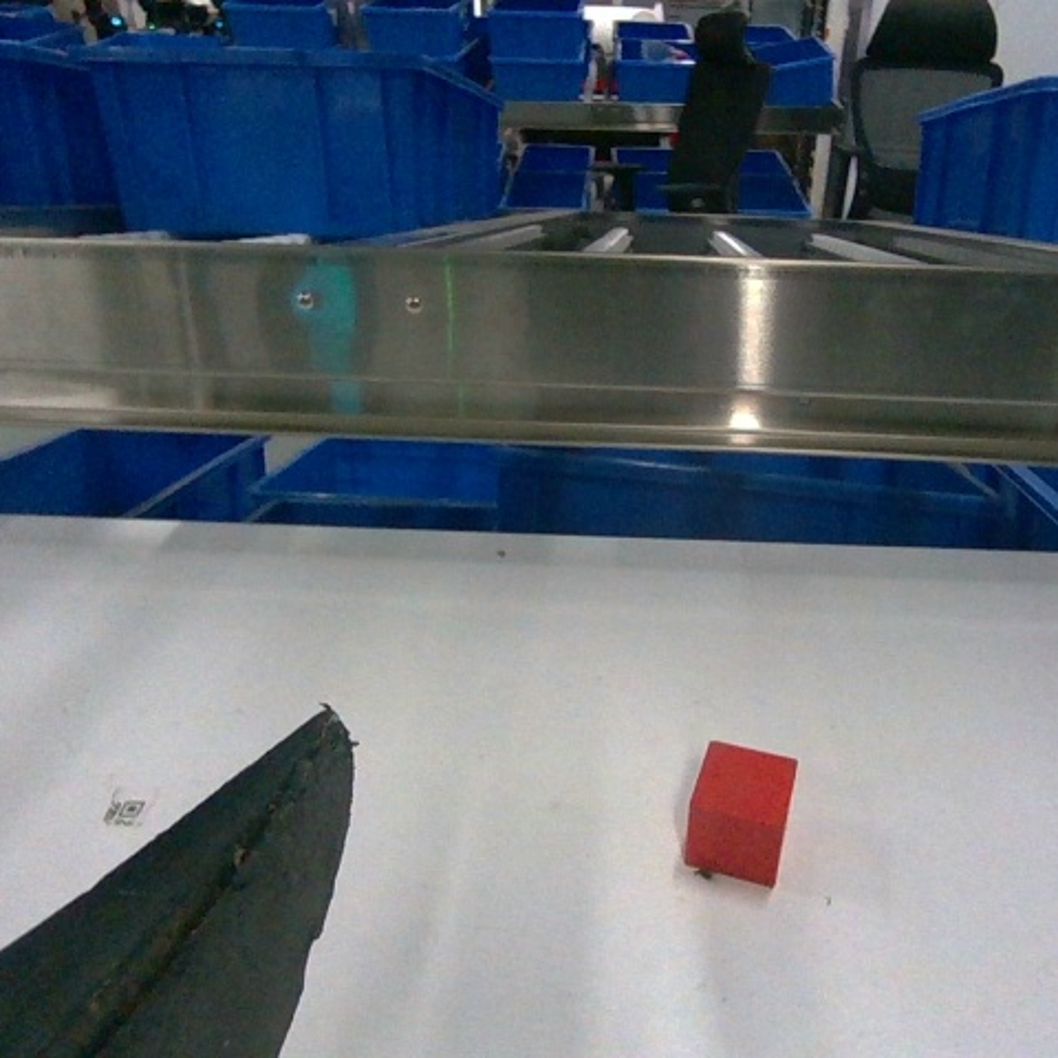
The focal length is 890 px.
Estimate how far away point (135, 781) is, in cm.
37.0
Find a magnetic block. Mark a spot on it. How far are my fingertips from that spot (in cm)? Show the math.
Where the fingertips would meet: pixel (716, 747), depth ≈ 10.1 cm
Magnetic block: pixel (746, 814), depth ≈ 32.1 cm
Forward = object depth - fingertip depth = 32.1 - 10.1 = 22.0 cm
Right of the fingertips ≈ 3.0 cm
Down from the fingertips ≈ 7.4 cm
Distance = √(forward² + right² + down²) = √(22.0² + 3.0² + 7.4²) = 23.4 cm
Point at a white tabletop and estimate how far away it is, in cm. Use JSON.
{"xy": [578, 664], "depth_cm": 44.7}
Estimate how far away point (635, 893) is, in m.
0.328
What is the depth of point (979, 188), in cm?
102.8
